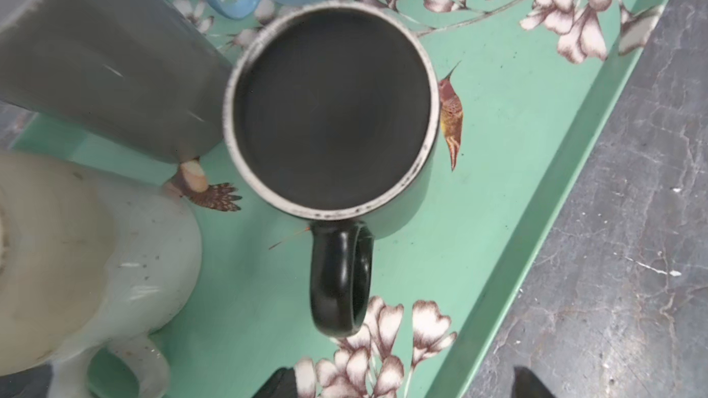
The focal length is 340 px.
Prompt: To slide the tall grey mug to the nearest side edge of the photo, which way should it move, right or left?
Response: left

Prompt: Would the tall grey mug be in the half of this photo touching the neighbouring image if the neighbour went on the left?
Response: yes

